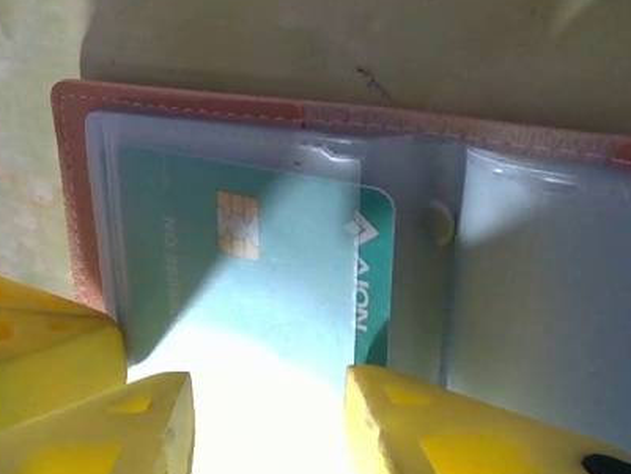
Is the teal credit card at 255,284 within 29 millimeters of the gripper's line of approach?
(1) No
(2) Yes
(2) Yes
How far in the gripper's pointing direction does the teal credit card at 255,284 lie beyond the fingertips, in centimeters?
1.3 centimeters
